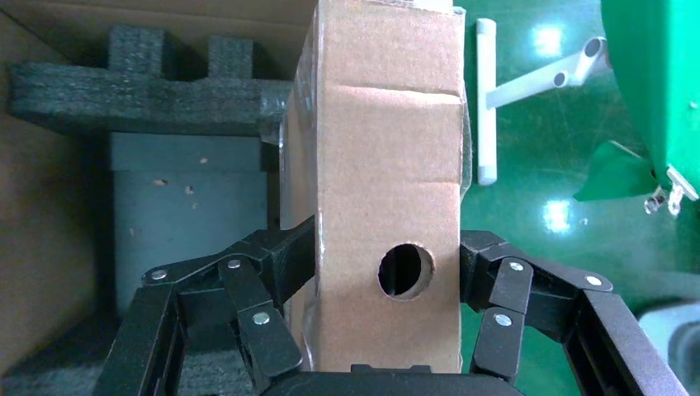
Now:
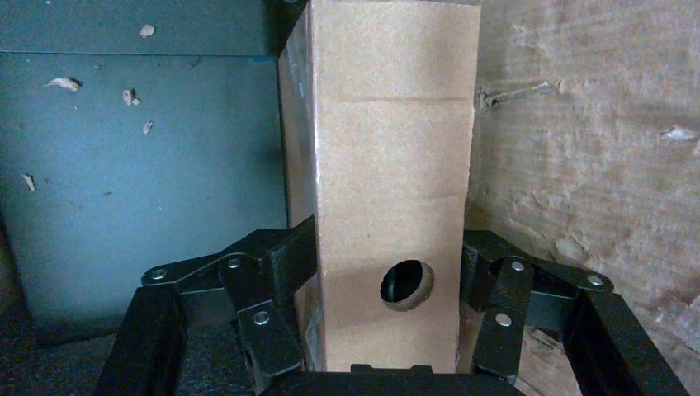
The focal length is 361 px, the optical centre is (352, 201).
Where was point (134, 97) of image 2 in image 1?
[191, 190]
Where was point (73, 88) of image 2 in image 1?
[162, 185]
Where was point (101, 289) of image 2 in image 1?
hidden
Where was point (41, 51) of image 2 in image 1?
[153, 169]
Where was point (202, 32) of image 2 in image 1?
[229, 160]
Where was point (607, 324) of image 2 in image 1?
on the gripper
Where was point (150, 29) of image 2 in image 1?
[205, 159]
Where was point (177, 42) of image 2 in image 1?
[216, 164]
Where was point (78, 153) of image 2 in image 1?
[158, 217]
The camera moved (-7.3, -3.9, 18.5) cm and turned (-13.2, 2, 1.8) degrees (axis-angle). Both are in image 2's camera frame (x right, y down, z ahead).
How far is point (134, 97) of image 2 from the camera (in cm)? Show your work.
In image 1: (191, 190)
Lens distortion: small
Without the rotation = (191, 190) rotated by (13.2, -2, -1.8) degrees = (168, 109)
Shift in x = 168 - 134 = 34 px
Pixels from centre = 168 - 352 = -184 px
Depth = (focal length * move right - pixels from centre * move ahead) / shift = (361 * (-7.3) - (-184) * 18.5) / 34 = (-2635.3 - (-3404)) / 34 = 768.7 / 34 = 22.6 cm
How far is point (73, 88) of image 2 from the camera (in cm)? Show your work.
In image 1: (162, 185)
Lens distortion: small
Without the rotation = (162, 185) rotated by (13.2, -2, -1.8) degrees = (136, 105)
Shift in x = 136 - 73 = 63 px
Pixels from centre = 136 - 352 = -216 px
Depth = (focal length * move right - pixels from centre * move ahead) / shift = (361 * (-7.3) - (-216) * 18.5) / 63 = (-2635.3 - (-3996)) / 63 = 1360.7 / 63 = 21.6 cm
